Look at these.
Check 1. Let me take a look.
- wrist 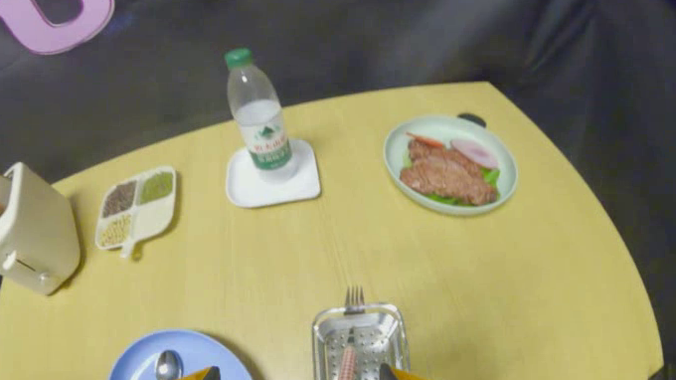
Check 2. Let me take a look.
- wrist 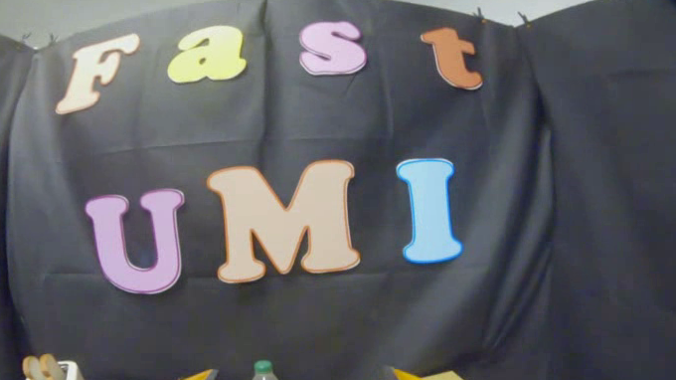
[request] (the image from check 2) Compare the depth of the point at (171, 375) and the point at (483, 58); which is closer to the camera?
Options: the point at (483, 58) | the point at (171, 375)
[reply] the point at (171, 375)
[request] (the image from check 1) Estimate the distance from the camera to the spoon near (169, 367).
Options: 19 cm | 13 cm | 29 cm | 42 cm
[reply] 29 cm
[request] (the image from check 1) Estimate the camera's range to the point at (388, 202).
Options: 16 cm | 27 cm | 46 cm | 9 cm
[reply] 46 cm
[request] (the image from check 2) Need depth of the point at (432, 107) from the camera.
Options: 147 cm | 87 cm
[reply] 87 cm
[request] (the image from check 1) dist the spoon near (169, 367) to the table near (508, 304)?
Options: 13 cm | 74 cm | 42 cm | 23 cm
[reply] 42 cm
